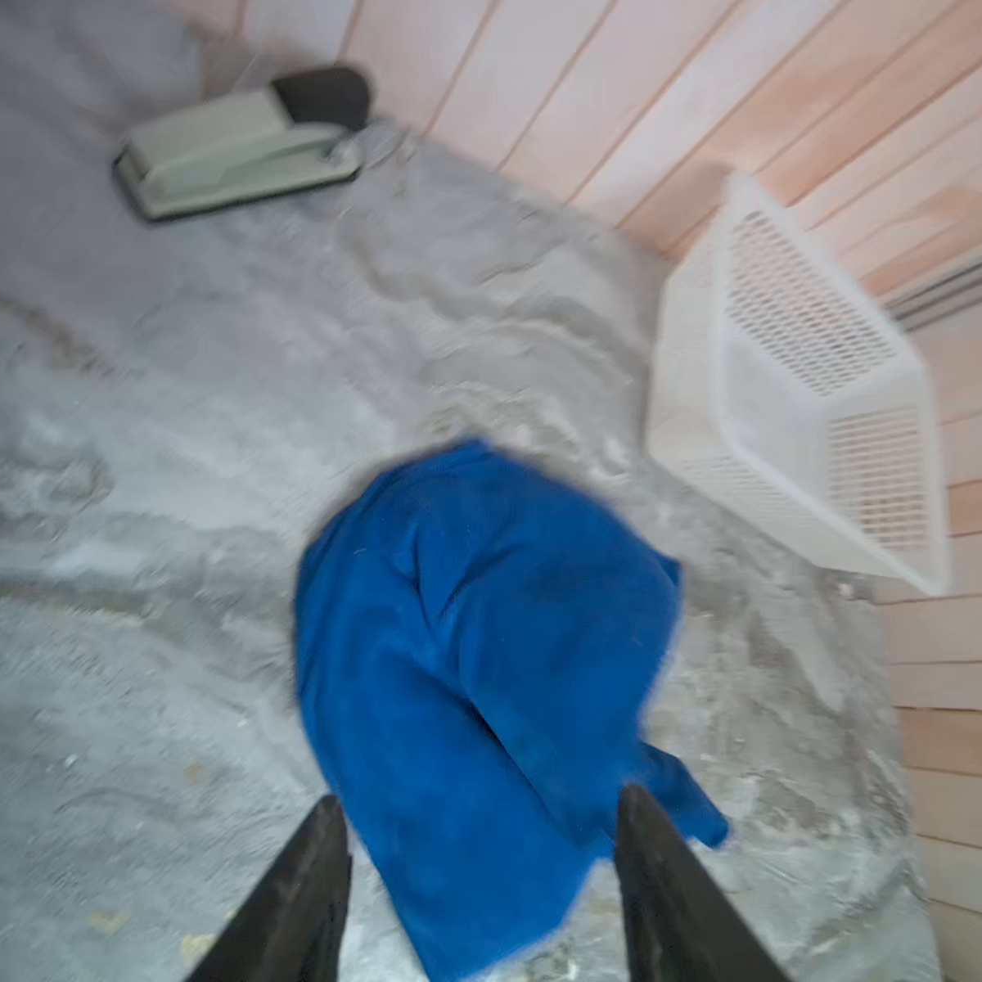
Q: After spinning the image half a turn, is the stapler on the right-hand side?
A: yes
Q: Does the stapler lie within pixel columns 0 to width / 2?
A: yes
